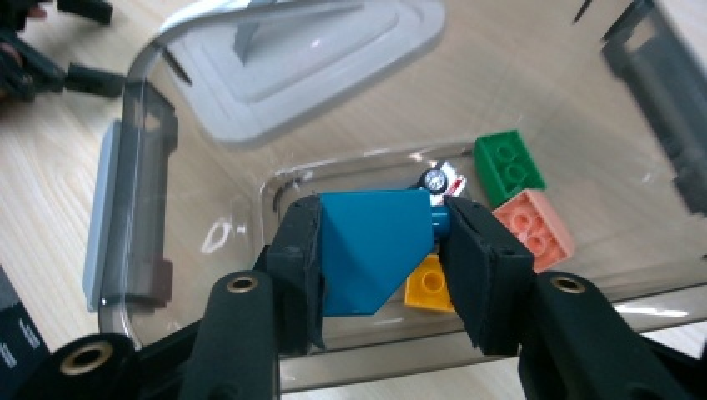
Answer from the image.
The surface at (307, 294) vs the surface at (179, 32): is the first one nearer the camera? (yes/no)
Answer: yes
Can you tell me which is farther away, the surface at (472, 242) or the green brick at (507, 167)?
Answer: Looks like the green brick at (507, 167).
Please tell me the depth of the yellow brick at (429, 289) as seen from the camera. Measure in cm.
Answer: 21.9 cm or so.
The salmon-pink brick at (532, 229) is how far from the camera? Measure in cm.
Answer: 22.7 cm, roughly.
